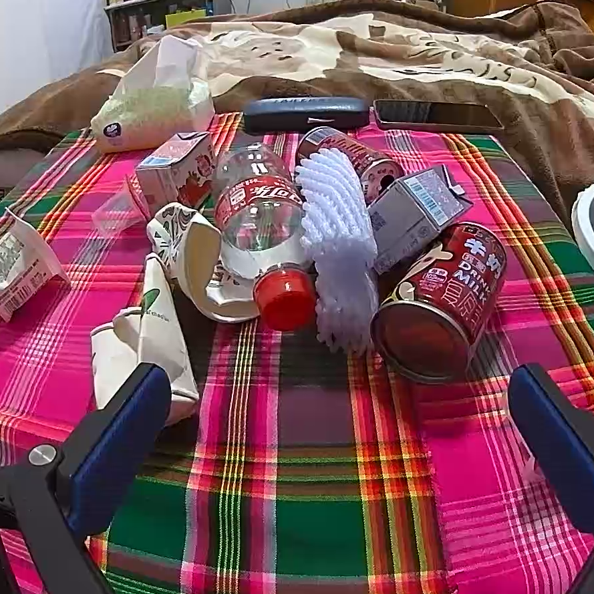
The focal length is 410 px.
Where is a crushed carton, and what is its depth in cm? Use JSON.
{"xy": [419, 205], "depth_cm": 21.4}
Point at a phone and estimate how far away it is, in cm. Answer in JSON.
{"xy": [393, 111], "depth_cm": 47.6}
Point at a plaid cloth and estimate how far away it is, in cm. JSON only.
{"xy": [337, 501], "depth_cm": 14.9}
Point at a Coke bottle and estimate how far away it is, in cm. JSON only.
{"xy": [259, 202], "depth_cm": 22.7}
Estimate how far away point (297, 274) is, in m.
0.204
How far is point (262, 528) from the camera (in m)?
0.137
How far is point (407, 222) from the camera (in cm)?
21.8
